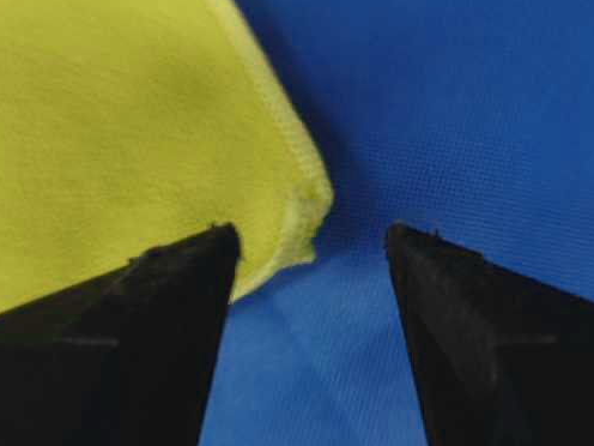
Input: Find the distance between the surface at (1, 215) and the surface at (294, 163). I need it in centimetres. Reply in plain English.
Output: The actual distance between the surface at (1, 215) and the surface at (294, 163) is close to 8.3 cm.
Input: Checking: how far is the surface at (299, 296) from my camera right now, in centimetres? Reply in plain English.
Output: The surface at (299, 296) sits 22.3 cm from the camera.
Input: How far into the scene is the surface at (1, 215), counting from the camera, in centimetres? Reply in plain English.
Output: The surface at (1, 215) sits 22.0 cm from the camera.
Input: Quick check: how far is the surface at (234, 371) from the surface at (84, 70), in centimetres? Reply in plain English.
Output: Taking depth into account, the surface at (234, 371) and the surface at (84, 70) are 9.6 cm apart.
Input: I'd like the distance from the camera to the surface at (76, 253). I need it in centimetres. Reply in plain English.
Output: The distance between the lens and the surface at (76, 253) is 22.0 cm.
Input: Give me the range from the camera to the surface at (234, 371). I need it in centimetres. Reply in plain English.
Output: Measured from the camera, the surface at (234, 371) is 22.0 cm away.
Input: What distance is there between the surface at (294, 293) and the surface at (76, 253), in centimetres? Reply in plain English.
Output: The direct distance between the surface at (294, 293) and the surface at (76, 253) works out to 6.2 cm.
